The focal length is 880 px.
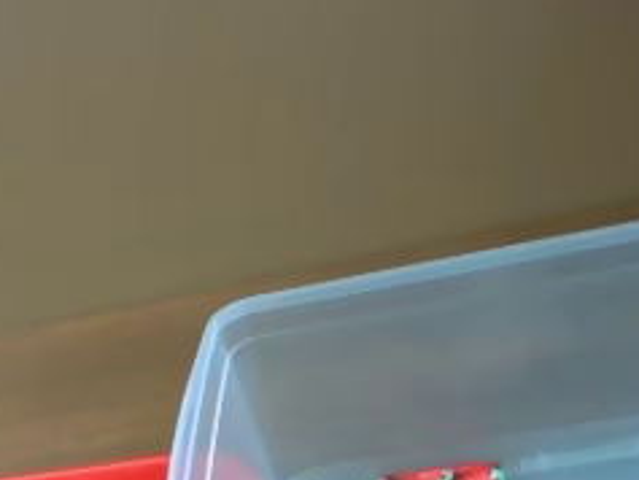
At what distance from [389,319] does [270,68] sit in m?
0.277

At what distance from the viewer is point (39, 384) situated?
54.8cm

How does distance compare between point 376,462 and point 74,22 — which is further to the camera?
point 74,22

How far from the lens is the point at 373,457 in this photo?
385 mm

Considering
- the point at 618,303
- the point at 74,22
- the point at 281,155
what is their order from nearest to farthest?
1. the point at 618,303
2. the point at 74,22
3. the point at 281,155

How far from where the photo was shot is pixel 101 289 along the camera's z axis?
633 mm

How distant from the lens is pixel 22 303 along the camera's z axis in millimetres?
630

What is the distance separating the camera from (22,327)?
2.070 feet

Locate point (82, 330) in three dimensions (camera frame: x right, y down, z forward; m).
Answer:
(-0.169, 0.064, 0.607)

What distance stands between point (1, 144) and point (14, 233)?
6.6 centimetres

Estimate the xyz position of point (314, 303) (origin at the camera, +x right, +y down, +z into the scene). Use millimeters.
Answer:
(-3, 26, 353)

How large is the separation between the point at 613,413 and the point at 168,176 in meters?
0.342

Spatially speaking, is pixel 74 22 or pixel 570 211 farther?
pixel 570 211

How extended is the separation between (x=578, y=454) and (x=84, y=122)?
37.5 centimetres

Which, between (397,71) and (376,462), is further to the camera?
(397,71)

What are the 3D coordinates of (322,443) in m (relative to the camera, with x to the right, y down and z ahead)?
(0.001, 0.089, 0.382)

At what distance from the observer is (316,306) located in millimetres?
353

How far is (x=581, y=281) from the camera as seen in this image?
1.158ft

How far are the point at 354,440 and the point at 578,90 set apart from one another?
329 mm

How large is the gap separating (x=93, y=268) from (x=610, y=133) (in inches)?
14.46

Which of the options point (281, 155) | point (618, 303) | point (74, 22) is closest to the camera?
point (618, 303)

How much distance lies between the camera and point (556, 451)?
1.261 feet

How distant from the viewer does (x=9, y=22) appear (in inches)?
21.78
